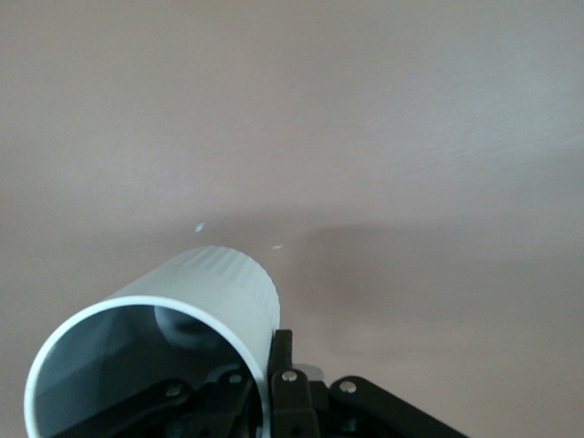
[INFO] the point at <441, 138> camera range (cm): 26.4
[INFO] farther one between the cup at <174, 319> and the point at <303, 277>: point at <303, 277>
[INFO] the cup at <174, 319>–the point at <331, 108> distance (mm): 188
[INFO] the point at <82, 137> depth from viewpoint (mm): 309
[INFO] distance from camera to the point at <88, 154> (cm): 31.1
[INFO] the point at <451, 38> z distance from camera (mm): 253
